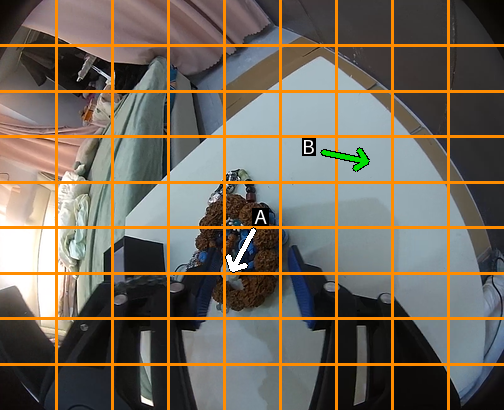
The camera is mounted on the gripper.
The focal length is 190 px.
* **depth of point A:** 14.4 centimetres
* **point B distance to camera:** 12.6 centimetres
